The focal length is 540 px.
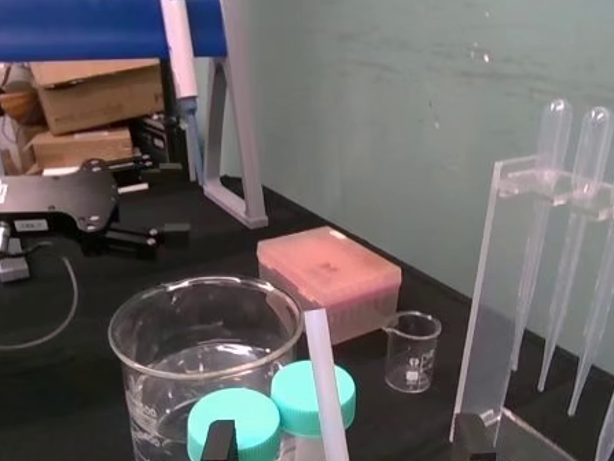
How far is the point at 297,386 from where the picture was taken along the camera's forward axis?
214mm

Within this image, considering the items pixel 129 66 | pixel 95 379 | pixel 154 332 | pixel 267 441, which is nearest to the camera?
pixel 267 441

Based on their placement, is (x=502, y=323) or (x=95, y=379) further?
(x=95, y=379)

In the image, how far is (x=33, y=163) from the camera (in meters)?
1.764

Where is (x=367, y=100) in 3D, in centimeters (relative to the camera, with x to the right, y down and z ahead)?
(11.6, -25.0, 105.0)

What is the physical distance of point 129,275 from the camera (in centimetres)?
57.2

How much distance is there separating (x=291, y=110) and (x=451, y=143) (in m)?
0.519

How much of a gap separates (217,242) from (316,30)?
664 millimetres

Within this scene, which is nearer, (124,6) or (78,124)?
(124,6)

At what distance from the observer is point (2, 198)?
0.388 m

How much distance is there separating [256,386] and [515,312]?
17.2 centimetres

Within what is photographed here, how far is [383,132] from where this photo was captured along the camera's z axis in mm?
1023

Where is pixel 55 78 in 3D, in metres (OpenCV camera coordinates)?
(-0.775, -0.467, 1.682)

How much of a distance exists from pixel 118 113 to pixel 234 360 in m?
1.699

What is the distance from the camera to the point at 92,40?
570mm

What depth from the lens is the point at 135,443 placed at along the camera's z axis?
0.265m

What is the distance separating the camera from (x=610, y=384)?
0.414m

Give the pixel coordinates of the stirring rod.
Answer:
[331, 424]
